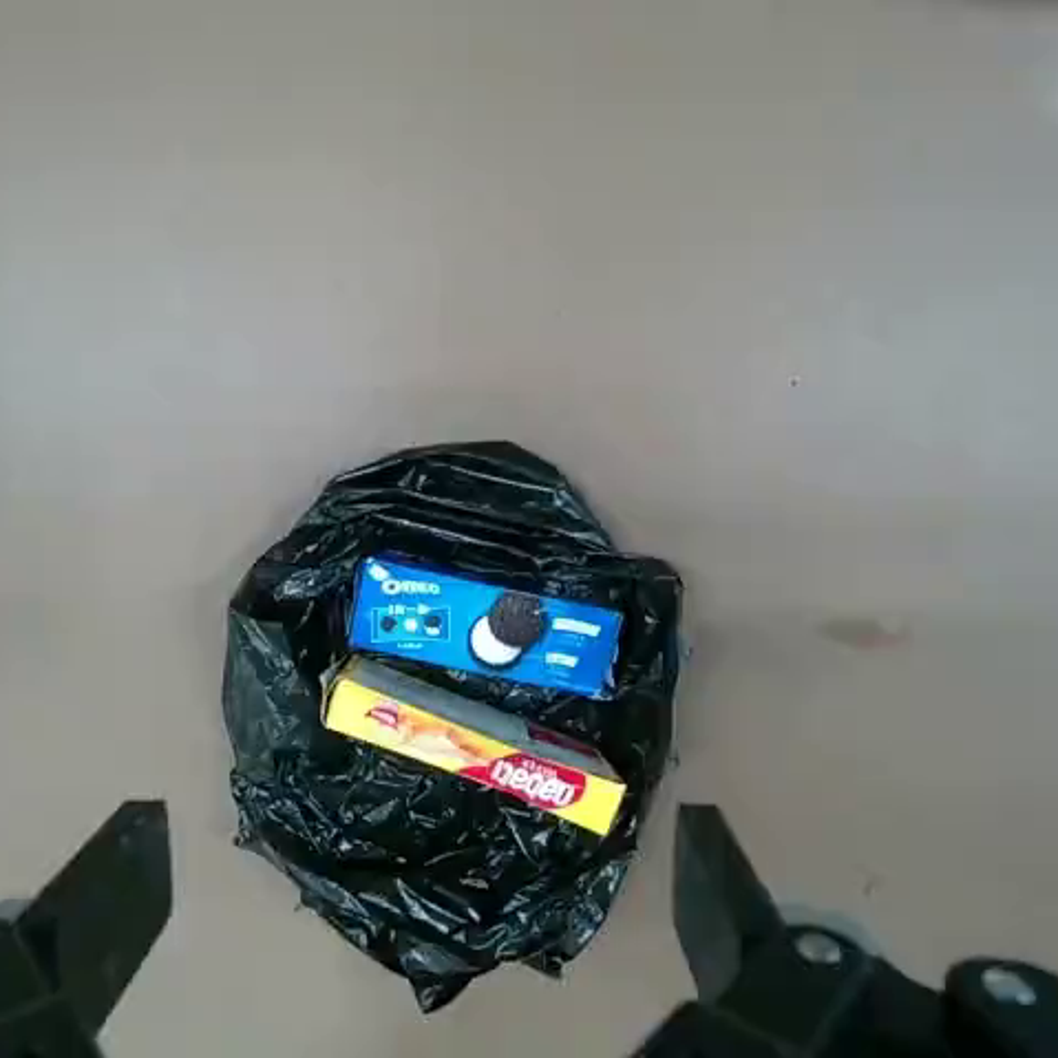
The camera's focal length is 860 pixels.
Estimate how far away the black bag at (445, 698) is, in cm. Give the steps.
Real size ≈ 33.2 cm
Endpoints: (274, 546), (629, 861)
Size in pixels = √((629 - 274)² + (861 - 546)²) = 475 px
Distance = focal length · real size / size in pixels = 860 · 33.2 / 475 = 60.1 cm
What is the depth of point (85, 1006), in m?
0.117
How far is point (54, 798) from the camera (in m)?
0.641
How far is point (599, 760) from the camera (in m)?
0.583
